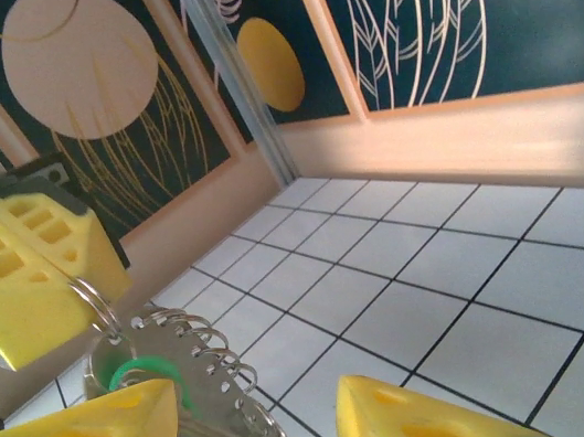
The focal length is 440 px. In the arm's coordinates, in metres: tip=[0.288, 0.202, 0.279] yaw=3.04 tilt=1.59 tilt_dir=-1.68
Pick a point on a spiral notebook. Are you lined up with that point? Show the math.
Spiral notebook: at (225, 423)
Where the gripper would land if lowered straight down: below the image
Gap right in the image ≈ -0.033 m
Gap up in the image ≈ 0.040 m
Image right, in the arm's axes = (cos(yaw), sin(yaw)) = (cos(3.04), sin(3.04)) = (-0.995, 0.101)
Image up, in the arm's axes = (-sin(yaw), cos(yaw)) = (-0.101, -0.995)
Move = gap right × image right + gap up × image up = -0.033 × (-0.995, 0.101) + 0.040 × (-0.101, -0.995) = (0.029, -0.043) m
New position = tip + move = (0.288, 0.202) + (0.029, -0.043) = (0.317, 0.159) m
Distance to move = √(0.029² + (-0.043)²) = 0.052 m
Lined up (within 0.02 m)? 0.052 ≥ 0.02, so no
